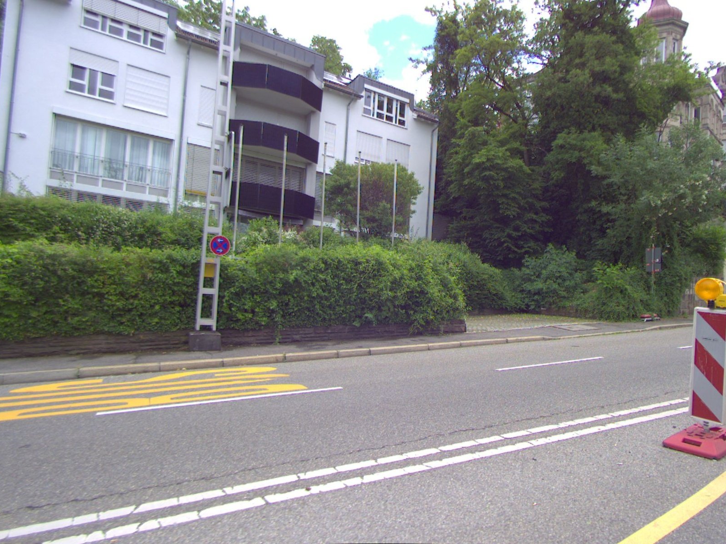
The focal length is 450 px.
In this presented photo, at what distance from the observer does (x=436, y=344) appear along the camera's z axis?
436 inches

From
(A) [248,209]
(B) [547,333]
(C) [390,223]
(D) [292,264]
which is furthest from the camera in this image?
(A) [248,209]

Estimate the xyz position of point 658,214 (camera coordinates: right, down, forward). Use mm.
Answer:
(13628, -2555, 19940)

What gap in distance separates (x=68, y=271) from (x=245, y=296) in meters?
3.46

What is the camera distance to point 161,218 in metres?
15.2

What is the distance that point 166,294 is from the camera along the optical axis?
9866 millimetres

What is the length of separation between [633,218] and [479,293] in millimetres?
7821

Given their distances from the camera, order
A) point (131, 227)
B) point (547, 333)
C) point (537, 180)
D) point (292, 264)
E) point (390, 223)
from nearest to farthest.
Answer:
point (292, 264) → point (547, 333) → point (131, 227) → point (390, 223) → point (537, 180)

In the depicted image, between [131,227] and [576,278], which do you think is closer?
[131,227]

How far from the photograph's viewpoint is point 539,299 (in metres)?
20.6

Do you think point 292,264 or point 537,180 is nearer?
point 292,264

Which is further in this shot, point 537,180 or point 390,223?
point 537,180

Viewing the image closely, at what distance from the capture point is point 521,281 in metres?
21.2

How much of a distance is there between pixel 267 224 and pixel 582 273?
16015 mm

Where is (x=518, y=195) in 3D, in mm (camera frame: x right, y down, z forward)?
(9006, -4246, 25376)

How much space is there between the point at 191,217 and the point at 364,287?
7218 mm

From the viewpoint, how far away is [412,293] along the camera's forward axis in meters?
12.8

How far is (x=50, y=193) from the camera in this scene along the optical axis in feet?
52.5

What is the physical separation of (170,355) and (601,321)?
14.5 m

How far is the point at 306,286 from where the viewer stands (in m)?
11.3

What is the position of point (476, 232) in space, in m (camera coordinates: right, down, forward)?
(7.56, -2.49, 29.27)

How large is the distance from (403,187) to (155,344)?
12535mm

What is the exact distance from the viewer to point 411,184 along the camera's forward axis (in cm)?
1974
